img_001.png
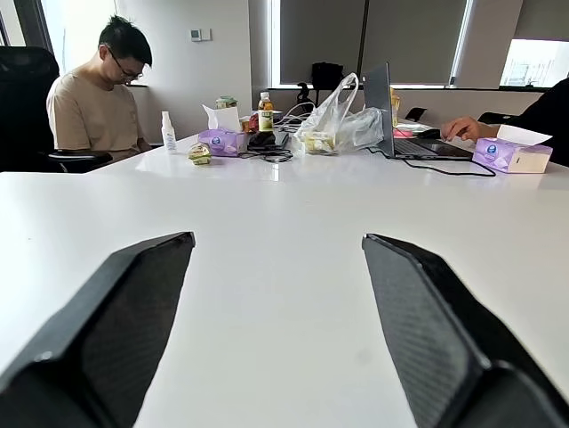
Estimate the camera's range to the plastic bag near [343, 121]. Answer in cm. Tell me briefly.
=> Along the camera's viewing axis, the plastic bag near [343, 121] is 81.2 cm out.
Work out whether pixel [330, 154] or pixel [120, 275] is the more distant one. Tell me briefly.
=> Of the pair pixel [330, 154] and pixel [120, 275], the one farther out is pixel [330, 154].
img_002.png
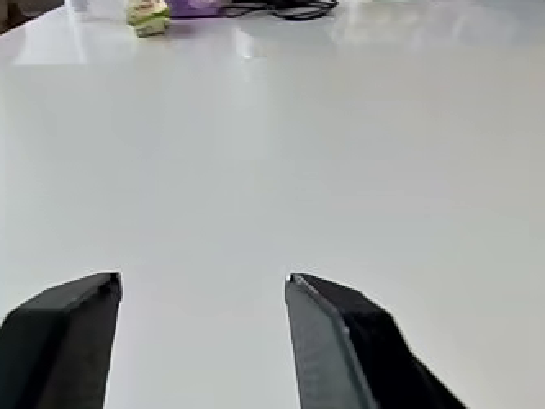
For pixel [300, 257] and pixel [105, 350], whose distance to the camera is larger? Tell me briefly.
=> Of pixel [300, 257] and pixel [105, 350], the more distant from the viewpoint is pixel [300, 257].
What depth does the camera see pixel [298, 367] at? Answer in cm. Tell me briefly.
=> The camera sees pixel [298, 367] at a depth of 9.1 cm.
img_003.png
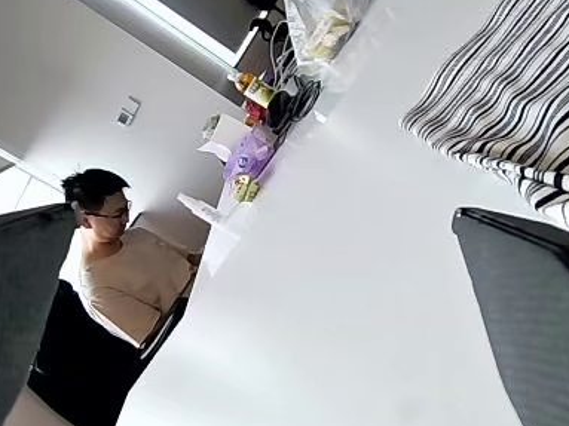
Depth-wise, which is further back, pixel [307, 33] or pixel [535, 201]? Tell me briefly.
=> Between pixel [535, 201] and pixel [307, 33], the one that lies farther from the camera is pixel [307, 33].
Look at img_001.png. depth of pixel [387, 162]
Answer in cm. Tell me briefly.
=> The distance between the lens and pixel [387, 162] is 72.8 cm.
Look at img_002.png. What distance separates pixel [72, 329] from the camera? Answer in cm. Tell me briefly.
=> Measured from the camera, pixel [72, 329] is 6.9 cm away.
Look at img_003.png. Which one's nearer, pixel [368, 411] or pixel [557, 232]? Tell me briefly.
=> In the comparison between pixel [368, 411] and pixel [557, 232], the closer to the camera is pixel [557, 232].
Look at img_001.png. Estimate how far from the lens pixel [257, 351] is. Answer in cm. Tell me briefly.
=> In camera coordinates, pixel [257, 351] has a depth of 19.7 cm.
